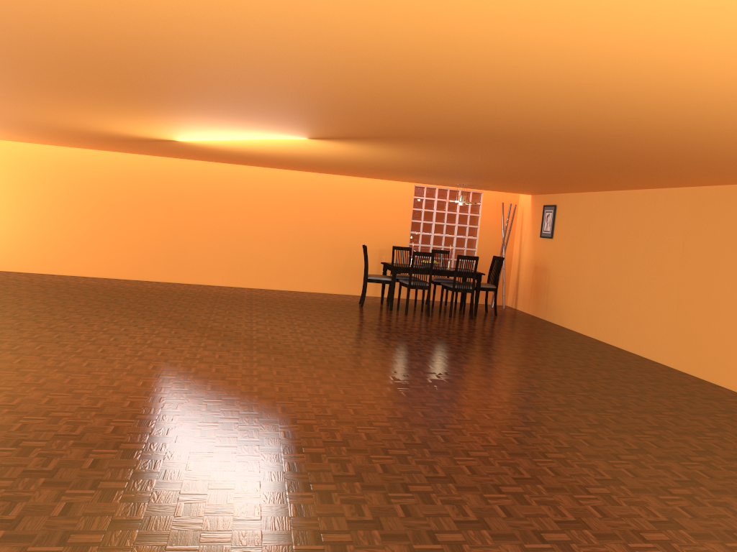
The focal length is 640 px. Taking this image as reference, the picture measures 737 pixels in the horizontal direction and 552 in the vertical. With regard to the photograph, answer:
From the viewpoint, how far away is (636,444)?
3.63 metres

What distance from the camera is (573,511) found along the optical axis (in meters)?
2.66

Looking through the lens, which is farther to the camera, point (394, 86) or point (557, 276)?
point (557, 276)

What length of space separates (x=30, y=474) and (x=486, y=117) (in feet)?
8.69

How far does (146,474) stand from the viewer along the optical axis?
104 inches

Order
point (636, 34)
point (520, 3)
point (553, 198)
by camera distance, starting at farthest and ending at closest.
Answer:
point (553, 198)
point (636, 34)
point (520, 3)

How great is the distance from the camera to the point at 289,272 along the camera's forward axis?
366 inches

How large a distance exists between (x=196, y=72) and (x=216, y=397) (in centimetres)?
189

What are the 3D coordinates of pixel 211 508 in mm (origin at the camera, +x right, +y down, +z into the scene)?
(-591, 874, 2397)

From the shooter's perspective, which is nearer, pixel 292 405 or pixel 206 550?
pixel 206 550

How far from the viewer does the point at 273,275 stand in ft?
30.4

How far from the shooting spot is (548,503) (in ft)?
8.92

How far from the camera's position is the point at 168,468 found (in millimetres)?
2718

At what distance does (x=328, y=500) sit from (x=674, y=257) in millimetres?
4861

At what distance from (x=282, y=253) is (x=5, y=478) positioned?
6858 mm

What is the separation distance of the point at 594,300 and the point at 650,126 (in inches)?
183

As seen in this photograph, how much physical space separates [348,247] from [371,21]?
7.55 metres

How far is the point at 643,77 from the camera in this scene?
2.23m

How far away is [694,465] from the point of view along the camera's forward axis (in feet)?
11.1

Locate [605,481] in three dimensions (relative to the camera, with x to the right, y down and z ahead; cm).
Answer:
(113, 98, 303)

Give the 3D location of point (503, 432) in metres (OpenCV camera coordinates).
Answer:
(0.77, 0.89, 3.63)

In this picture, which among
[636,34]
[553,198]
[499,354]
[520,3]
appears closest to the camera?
[520,3]
